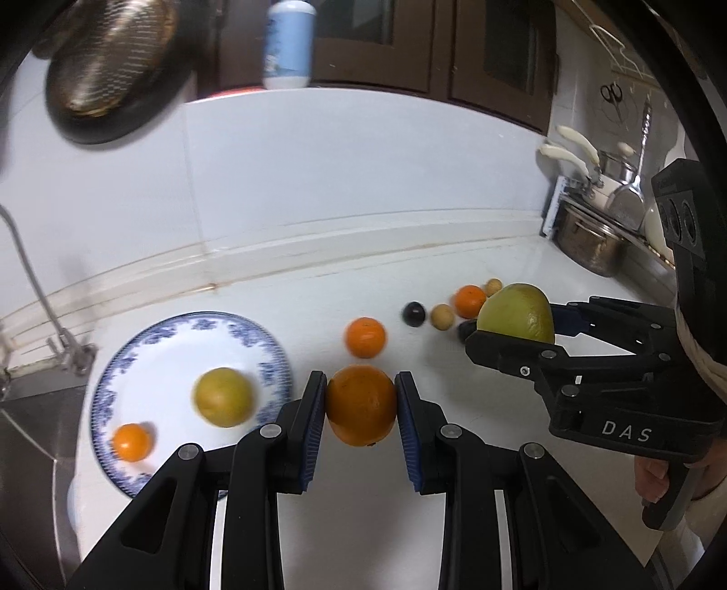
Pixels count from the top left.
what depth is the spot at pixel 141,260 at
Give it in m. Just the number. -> 0.291
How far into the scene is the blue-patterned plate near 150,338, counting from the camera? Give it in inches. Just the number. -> 10.0
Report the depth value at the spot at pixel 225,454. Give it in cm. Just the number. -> 6.9
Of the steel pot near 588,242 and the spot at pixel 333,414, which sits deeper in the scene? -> steel pot near 588,242
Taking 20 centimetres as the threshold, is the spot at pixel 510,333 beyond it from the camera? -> No.
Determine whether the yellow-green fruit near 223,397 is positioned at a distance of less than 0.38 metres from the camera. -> Yes.
